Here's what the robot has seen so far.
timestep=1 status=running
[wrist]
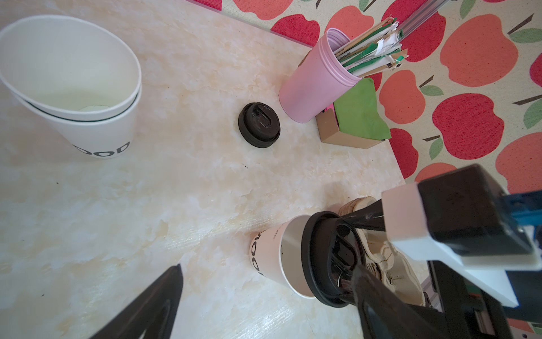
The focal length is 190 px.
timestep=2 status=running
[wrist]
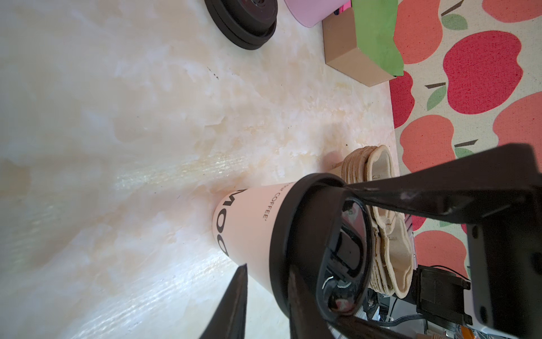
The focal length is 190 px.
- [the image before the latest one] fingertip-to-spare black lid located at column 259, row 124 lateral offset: left by 0.016 metres
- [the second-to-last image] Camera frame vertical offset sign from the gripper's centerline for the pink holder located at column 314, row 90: up
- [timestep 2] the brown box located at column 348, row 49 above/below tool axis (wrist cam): up by 0.107 metres
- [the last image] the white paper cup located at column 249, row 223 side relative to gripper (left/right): left
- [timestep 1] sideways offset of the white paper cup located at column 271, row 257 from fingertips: right by 0.005 metres
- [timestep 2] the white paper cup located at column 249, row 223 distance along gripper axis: 0.038 metres
